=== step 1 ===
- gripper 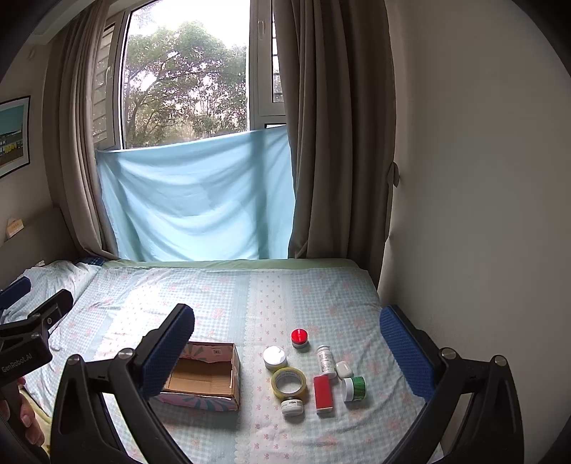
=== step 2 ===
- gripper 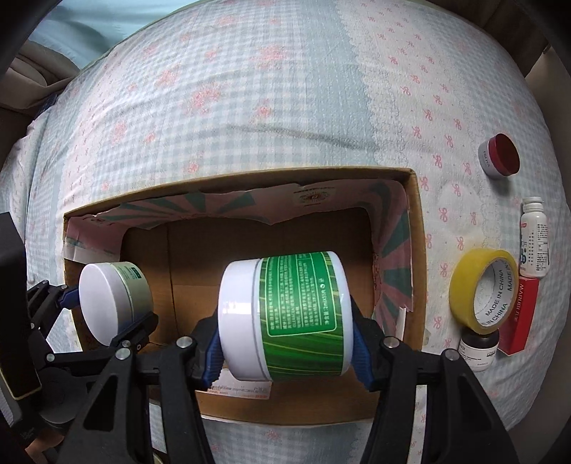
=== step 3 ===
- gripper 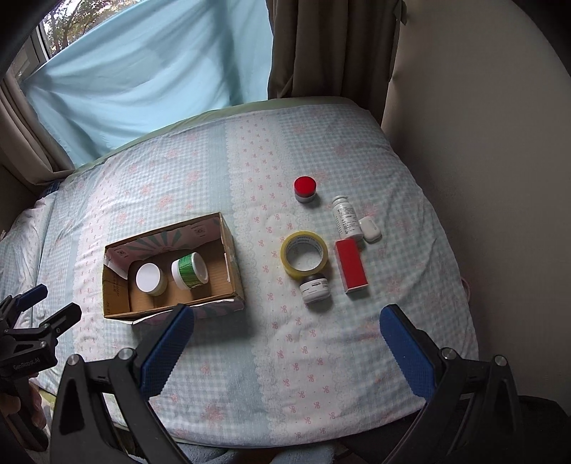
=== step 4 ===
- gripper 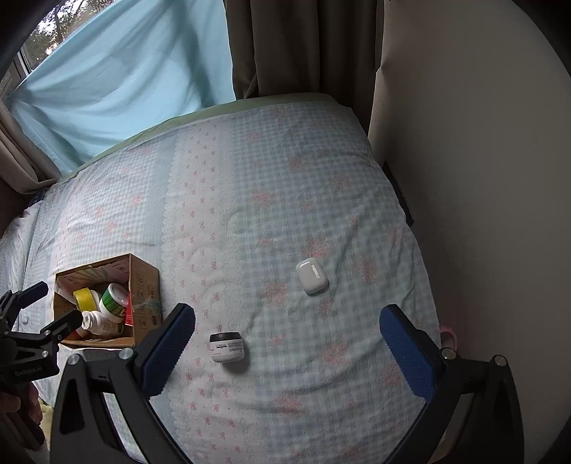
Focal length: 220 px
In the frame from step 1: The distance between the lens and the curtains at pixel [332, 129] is 81.0 centimeters.
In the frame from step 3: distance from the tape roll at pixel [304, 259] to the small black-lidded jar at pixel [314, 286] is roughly 8.7 centimeters
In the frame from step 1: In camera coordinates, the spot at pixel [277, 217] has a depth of 123.4 centimeters.
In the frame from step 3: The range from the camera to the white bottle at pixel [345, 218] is 45.8 centimeters.
